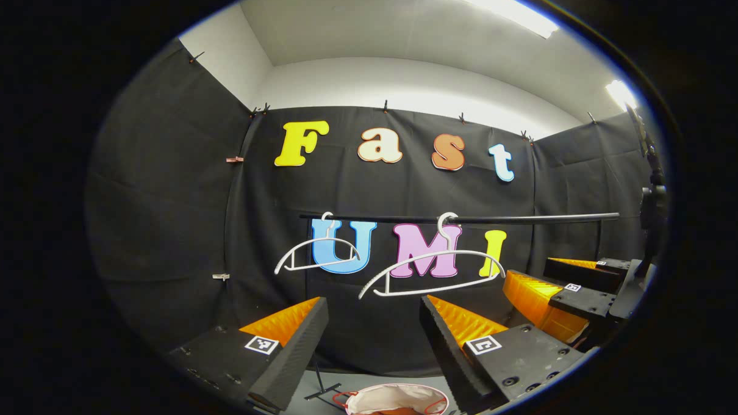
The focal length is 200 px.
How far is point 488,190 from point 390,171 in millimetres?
586

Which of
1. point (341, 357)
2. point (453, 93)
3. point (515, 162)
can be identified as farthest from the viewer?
point (453, 93)

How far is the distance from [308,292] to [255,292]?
0.332 meters

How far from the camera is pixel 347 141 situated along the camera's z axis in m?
1.008

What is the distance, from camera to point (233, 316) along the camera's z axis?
29.33 inches

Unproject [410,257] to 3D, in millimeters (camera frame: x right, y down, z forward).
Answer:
(203, 275, 905)

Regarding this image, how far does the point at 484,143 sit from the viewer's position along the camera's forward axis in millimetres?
1001

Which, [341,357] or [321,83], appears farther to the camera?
[321,83]

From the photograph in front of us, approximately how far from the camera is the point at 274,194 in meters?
0.951

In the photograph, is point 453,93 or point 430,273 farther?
point 453,93

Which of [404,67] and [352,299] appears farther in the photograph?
[404,67]

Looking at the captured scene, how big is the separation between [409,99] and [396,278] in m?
1.303

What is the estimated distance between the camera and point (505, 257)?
89.6cm

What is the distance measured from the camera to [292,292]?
0.888 metres

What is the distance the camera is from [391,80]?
1322 mm

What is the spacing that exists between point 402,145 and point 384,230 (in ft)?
1.739

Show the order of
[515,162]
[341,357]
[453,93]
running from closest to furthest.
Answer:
[341,357], [515,162], [453,93]

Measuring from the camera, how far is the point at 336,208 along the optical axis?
0.967 metres

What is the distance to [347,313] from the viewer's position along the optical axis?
0.851m

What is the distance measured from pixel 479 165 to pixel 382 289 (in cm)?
93.9

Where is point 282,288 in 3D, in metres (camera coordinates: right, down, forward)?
(-0.470, 0.492, 0.888)

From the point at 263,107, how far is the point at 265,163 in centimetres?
58.3

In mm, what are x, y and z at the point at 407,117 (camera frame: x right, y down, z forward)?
(225, -616, 1043)
